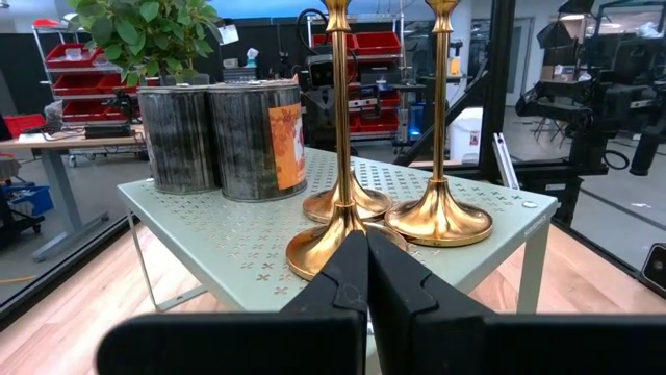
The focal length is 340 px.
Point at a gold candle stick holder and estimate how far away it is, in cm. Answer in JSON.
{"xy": [438, 222], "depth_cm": 19.8}
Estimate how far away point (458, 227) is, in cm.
19.6
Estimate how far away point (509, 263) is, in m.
0.451
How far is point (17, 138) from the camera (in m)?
2.124
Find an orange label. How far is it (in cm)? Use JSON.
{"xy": [285, 115], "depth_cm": 26.4}
